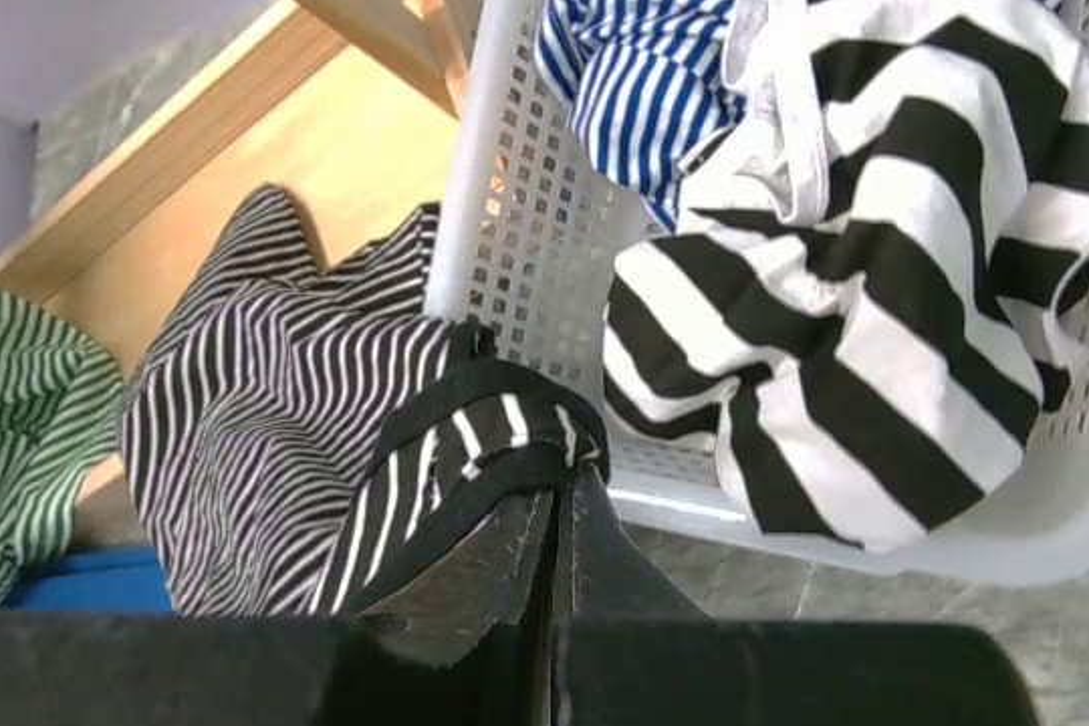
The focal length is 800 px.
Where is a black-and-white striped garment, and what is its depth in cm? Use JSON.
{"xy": [841, 329], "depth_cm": 24.2}
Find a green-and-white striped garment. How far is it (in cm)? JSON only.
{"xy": [25, 394], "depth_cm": 58.4}
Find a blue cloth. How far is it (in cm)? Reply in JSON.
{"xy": [119, 581], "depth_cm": 53.0}
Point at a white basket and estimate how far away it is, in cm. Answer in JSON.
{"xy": [537, 228], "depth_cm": 37.7}
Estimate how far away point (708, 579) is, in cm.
37.4
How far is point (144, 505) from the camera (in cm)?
45.3
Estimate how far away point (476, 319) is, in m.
0.35
